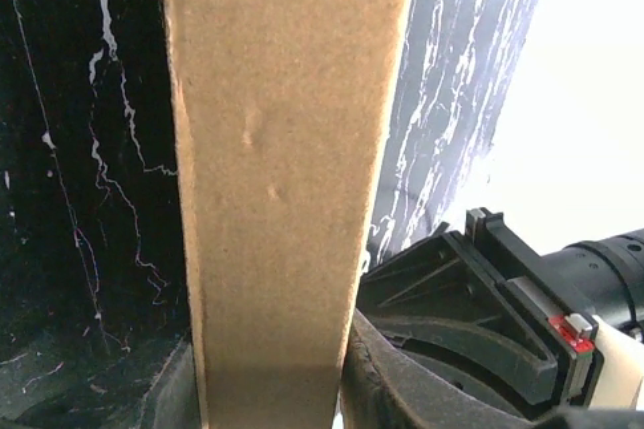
end effector tip to the plain brown corrugated-cardboard paper box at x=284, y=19 distance (inches): 3.7
